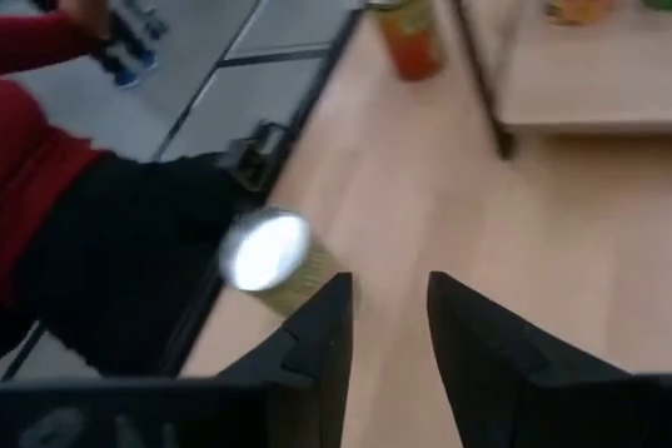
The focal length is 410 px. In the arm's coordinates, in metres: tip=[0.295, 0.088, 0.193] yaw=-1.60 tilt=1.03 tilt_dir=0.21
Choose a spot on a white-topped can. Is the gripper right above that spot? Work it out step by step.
White-topped can: at (270, 250)
Where the gripper would land: (493, 427)
Offset right in the picture ≈ -0.119 m
Offset up in the picture ≈ 0.104 m
Picture right, in the arm's axes = (cos(yaw), sin(yaw)) = (cos(-1.60), sin(-1.60)) = (-0.029, -1.000)
Picture up, in the arm's axes = (-sin(yaw), cos(yaw)) = (1.000, -0.029)
Move = offset right × picture right + offset up × picture up = -0.119 × (-0.029, -1.000) + 0.104 × (1.000, -0.029) = (0.107, 0.116) m
Target = tip + move = (0.295, 0.088) + (0.107, 0.116) = (0.402, 0.204) m
Length of the move = √(0.107² + 0.116²) = 0.158 m
Lined up (within 0.02 m)? 0.158 ≥ 0.02, so no
